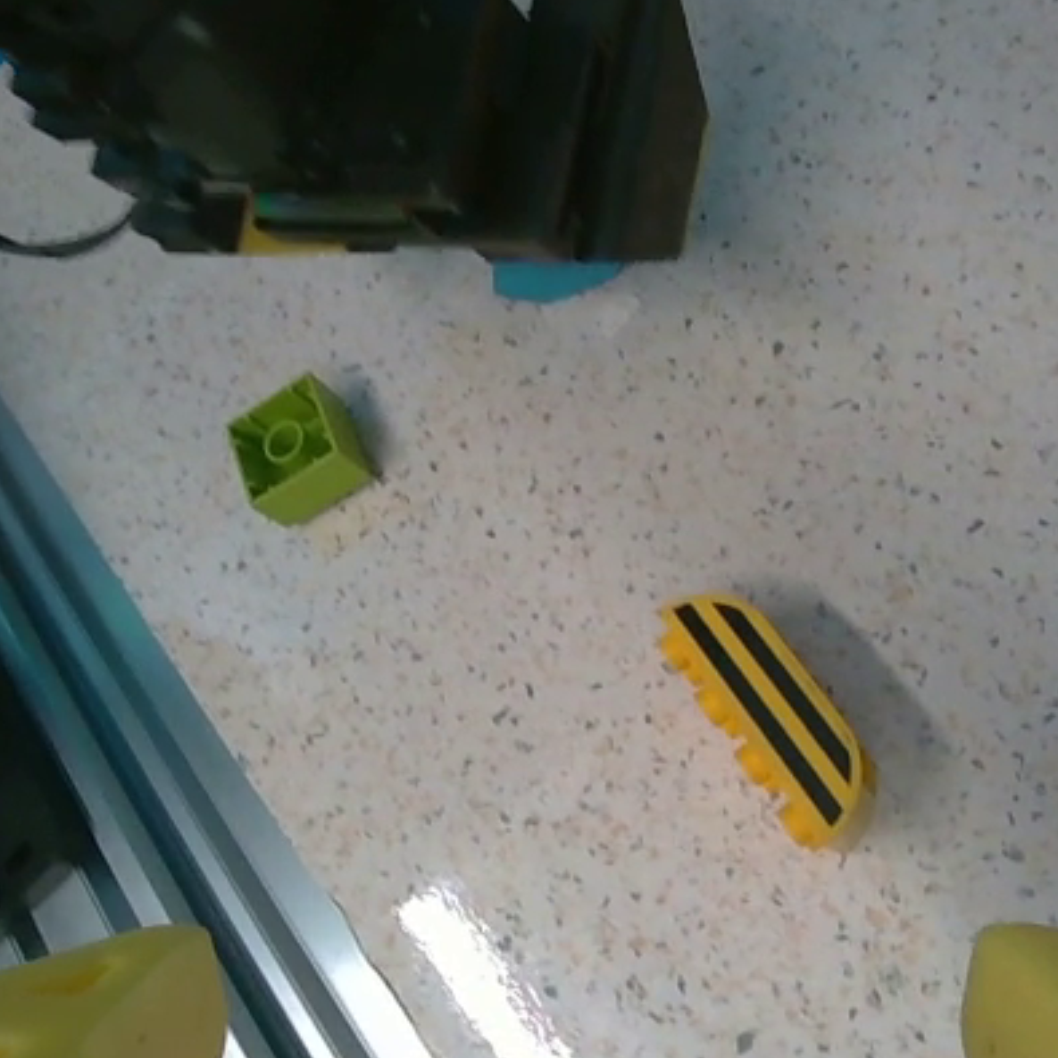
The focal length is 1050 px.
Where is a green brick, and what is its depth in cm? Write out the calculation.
Position in the image: (293, 443)
Opposite edges: (245, 486), (349, 421)
Size in the image = √((349 − 245)² + (486 − 421)²) = 123 px
Real size ≈ 3.6 cm
Distance = focal length × real size ÷ size in the image = 1050 × 3.6 ÷ 123 = 30.7 cm
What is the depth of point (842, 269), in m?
0.286
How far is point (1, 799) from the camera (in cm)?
31.6
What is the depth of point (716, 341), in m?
0.293
